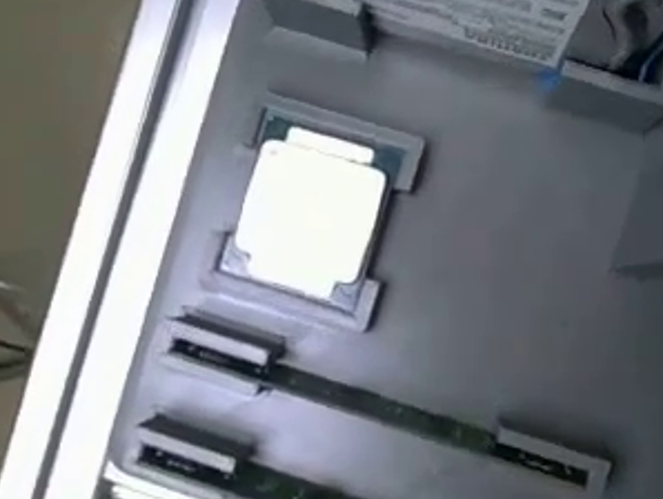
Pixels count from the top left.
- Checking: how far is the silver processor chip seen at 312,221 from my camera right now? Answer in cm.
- 28.1cm
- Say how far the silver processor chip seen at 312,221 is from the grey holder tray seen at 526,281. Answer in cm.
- 7.2cm
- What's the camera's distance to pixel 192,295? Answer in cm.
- 30.0cm
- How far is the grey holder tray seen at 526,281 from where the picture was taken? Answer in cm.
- 28.5cm
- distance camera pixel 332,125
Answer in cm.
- 28.7cm
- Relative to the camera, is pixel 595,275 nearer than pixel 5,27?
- Yes
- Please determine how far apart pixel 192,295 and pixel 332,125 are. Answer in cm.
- 7.4cm
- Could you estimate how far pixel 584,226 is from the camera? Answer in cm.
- 28.4cm
